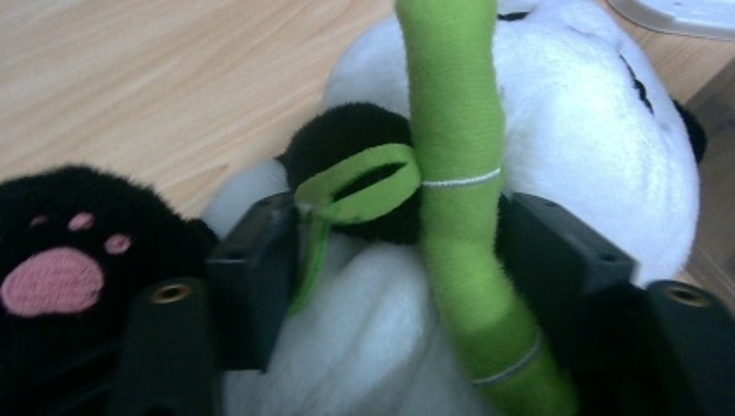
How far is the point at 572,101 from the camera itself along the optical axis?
0.115 m

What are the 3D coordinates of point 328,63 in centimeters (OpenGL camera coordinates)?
(-2.5, 9.1, -23.6)

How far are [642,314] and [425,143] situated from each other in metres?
0.050

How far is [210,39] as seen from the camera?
0.239 metres

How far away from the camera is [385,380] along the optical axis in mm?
85

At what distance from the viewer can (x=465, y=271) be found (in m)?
0.081

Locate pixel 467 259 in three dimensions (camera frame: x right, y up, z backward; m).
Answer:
(0.022, -0.011, -0.082)

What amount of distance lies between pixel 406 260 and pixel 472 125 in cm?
3.6

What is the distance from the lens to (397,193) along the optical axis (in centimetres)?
8.1

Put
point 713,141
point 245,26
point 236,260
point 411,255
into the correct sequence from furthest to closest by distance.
point 245,26
point 713,141
point 411,255
point 236,260

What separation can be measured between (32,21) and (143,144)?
0.411ft

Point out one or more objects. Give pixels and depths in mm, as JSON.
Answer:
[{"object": "toy panda", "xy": [555, 130], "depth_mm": 97}]

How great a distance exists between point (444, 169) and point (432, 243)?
0.69 inches

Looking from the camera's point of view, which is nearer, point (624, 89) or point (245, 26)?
point (624, 89)

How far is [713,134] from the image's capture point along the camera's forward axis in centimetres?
15.7

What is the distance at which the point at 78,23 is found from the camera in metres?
0.239

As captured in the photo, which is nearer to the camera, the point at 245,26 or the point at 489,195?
the point at 489,195

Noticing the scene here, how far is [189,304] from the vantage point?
66 mm
